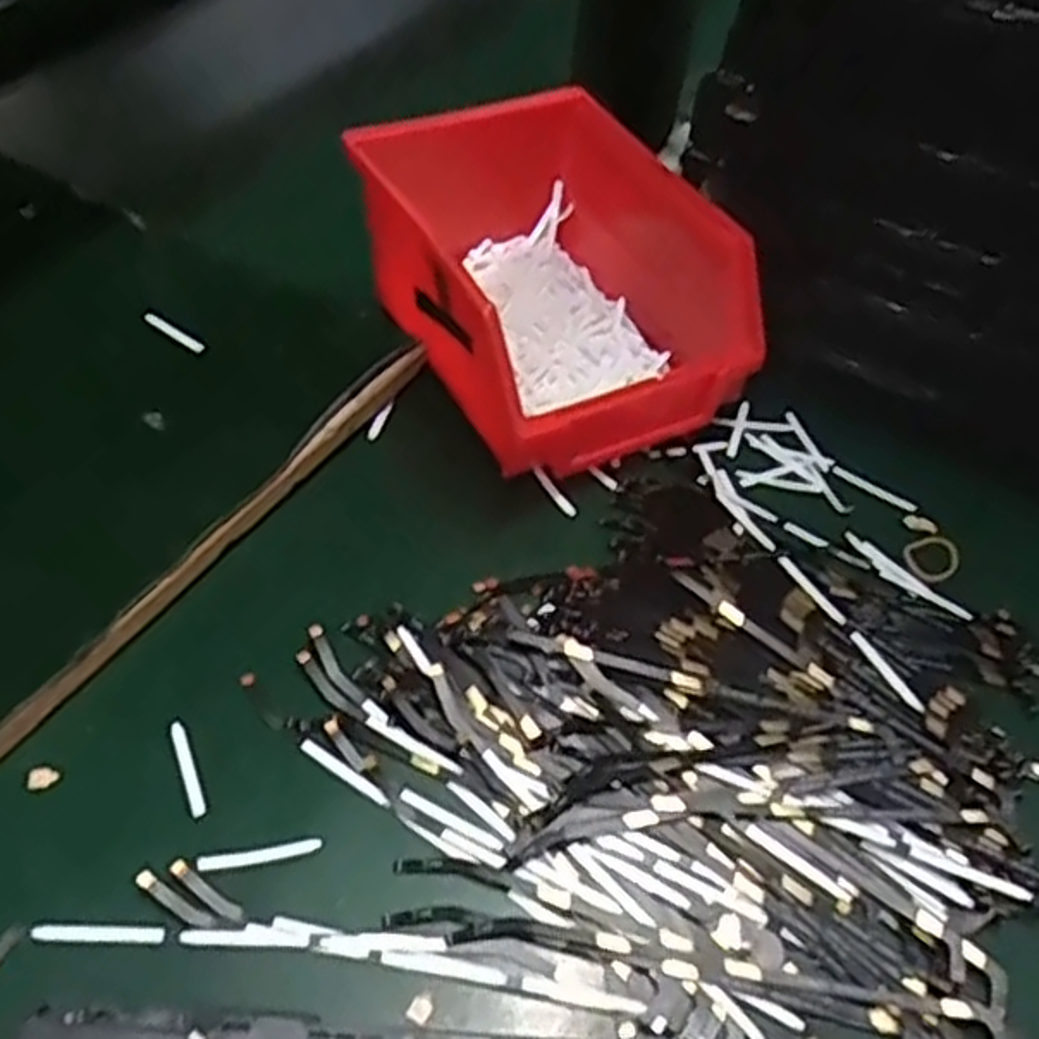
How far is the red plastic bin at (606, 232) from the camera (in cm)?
39.5
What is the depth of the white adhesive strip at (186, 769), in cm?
29.0
